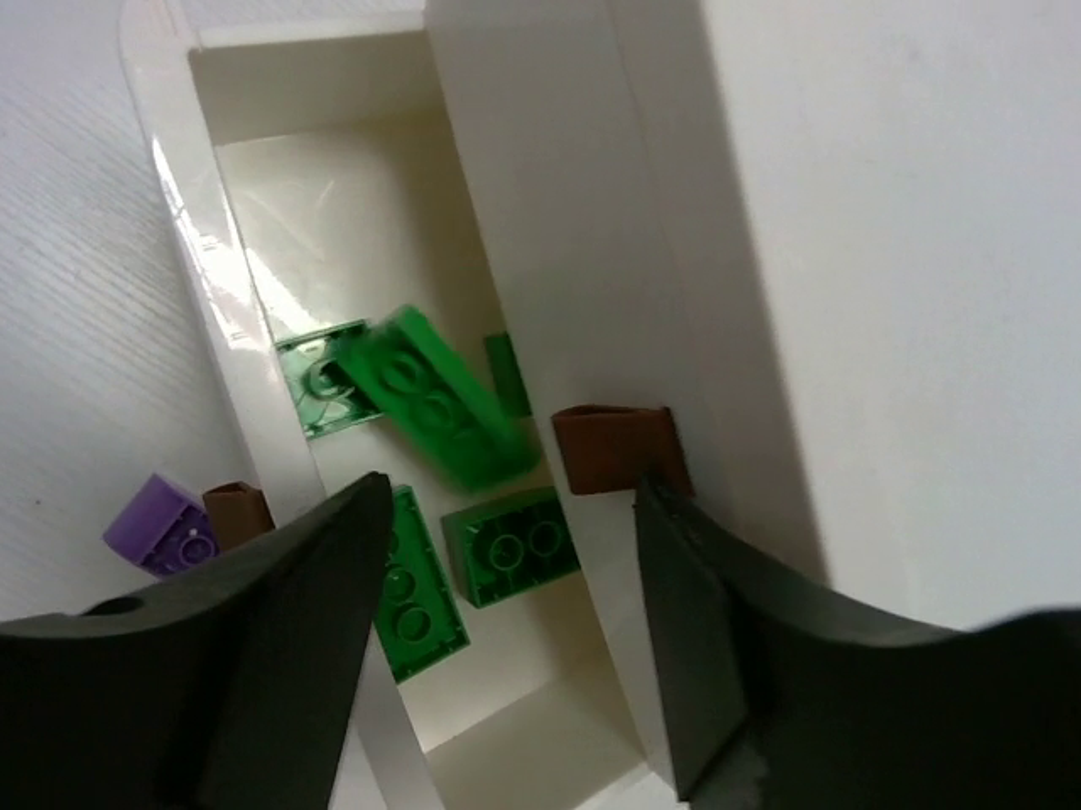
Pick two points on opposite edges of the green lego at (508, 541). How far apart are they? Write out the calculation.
Real size ≈ 3.4 cm
Edges: (495, 501), (524, 589)
Size in pixels = √((524 - 495)² + (589 - 501)²) = 93 px
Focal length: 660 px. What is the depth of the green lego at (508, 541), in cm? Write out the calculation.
Depth = focal length × real size / size in pixels = 660 × 3.4 / 93 = 24.1 cm
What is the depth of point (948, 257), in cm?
13.7
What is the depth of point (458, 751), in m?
0.246
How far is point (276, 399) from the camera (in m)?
0.161
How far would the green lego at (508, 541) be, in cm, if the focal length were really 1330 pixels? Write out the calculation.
Depth = focal length × real size / size in pixels = 1330 × 3.4 / 93 = 48.6 cm
